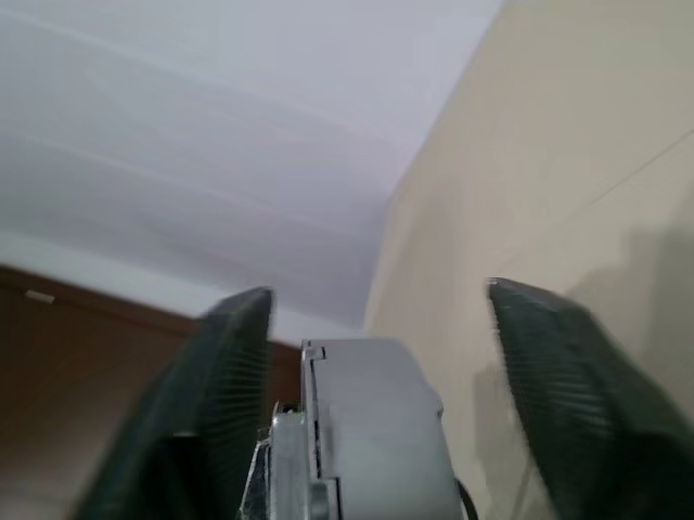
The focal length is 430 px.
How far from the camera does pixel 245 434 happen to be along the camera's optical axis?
8.3cm

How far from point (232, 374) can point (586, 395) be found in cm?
5.7

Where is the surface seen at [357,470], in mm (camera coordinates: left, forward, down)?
(-3, 82, 41)

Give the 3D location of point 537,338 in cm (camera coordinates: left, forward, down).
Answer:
(-3.7, 8.1, 1.5)

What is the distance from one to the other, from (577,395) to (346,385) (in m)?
0.05

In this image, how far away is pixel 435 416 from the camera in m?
0.09

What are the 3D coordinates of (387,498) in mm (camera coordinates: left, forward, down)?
(-9, 80, 45)

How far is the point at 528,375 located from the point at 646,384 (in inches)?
0.88

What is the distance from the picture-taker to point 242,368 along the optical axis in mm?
82

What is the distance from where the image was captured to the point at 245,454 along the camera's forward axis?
0.274 ft

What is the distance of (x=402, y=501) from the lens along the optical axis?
0.265ft

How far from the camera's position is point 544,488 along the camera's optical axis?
8.2 centimetres

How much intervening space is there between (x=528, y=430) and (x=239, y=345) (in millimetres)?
60

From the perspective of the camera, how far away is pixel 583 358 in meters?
0.07

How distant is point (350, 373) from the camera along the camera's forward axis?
97 millimetres

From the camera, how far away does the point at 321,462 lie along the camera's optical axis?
8.2 centimetres
